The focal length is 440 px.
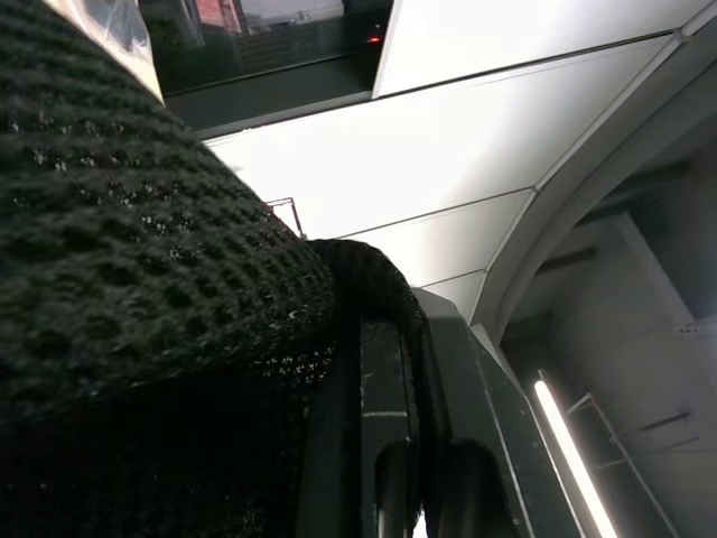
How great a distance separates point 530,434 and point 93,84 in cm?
8.0

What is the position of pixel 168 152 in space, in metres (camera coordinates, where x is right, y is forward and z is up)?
(-0.029, 0.066, 0.018)

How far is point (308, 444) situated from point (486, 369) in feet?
0.094

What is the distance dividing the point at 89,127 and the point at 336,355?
49mm

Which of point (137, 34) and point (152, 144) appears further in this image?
point (137, 34)

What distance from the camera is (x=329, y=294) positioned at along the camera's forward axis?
78mm

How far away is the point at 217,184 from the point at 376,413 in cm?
4.3

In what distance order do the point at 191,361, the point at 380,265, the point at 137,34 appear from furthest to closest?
the point at 137,34, the point at 380,265, the point at 191,361

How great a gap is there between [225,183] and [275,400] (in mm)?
42

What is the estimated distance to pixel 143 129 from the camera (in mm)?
65

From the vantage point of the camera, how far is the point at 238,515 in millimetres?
82

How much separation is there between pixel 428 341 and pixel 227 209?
0.124 ft

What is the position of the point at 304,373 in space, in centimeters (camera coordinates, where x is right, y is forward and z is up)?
(-1.1, 8.5, -2.0)

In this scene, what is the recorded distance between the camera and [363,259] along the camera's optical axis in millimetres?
81

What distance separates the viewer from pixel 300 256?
0.247ft

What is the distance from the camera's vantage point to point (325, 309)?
74 millimetres

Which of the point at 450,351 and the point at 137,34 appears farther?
the point at 137,34

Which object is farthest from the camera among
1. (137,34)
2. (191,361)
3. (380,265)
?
(137,34)

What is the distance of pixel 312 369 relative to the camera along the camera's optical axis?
0.277 ft

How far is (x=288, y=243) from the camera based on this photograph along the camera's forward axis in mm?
75

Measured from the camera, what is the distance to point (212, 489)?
81mm

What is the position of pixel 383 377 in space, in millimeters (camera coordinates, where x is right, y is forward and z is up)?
(3, 64, -16)

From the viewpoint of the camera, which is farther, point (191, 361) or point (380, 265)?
point (380, 265)
